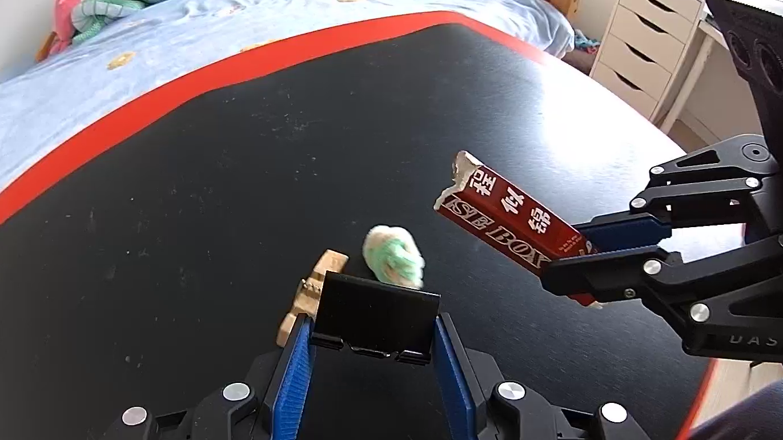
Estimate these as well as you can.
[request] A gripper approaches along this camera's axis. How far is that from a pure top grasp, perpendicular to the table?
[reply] 39 degrees
